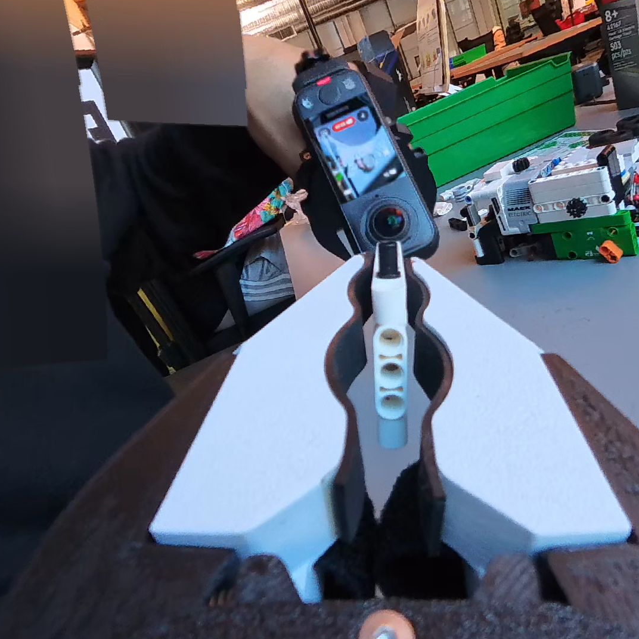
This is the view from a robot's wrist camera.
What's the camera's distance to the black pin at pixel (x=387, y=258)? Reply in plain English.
Approximately 13 cm.
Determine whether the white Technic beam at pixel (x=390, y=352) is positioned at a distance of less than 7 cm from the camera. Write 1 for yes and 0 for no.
0
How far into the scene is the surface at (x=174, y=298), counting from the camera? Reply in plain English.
Estimated at 134 cm.
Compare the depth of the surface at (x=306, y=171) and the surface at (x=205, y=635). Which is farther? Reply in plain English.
It would be the surface at (x=306, y=171).
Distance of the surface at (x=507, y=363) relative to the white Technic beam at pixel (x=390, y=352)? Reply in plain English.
About 4 cm apart.
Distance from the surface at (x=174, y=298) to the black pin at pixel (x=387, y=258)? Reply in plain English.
It's about 127 cm.
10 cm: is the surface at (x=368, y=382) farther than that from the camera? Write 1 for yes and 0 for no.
1
